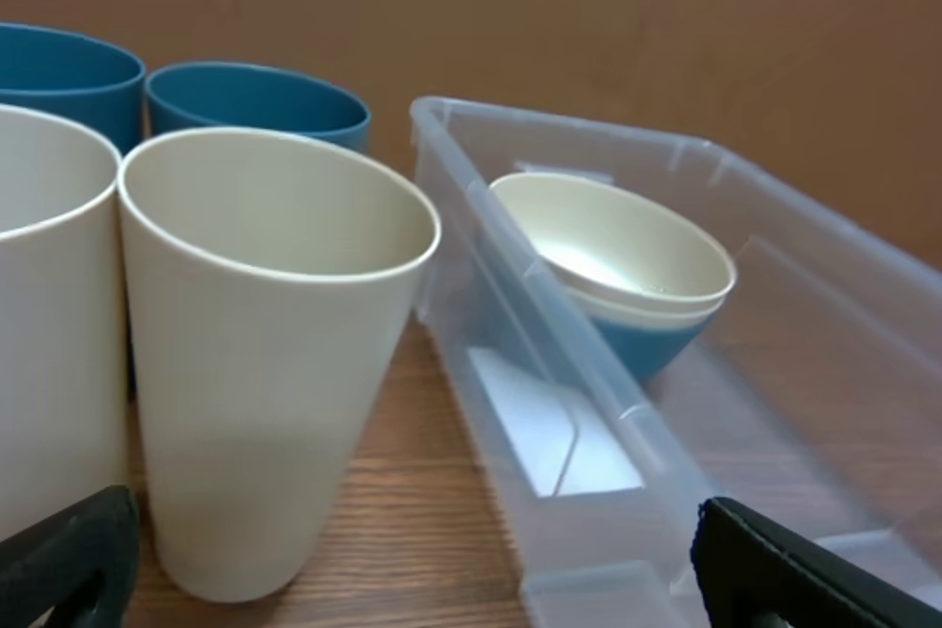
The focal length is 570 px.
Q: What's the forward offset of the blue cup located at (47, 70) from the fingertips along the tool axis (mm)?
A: 195 millimeters
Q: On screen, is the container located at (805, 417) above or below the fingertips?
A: above
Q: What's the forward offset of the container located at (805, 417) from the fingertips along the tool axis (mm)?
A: 253 millimeters
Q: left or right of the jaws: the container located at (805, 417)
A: right
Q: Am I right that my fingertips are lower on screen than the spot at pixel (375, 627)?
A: no
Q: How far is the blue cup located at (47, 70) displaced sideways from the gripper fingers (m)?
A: 0.162 meters left
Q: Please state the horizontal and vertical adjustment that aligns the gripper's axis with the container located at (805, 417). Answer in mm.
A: 270 millimeters right, then 166 millimeters down
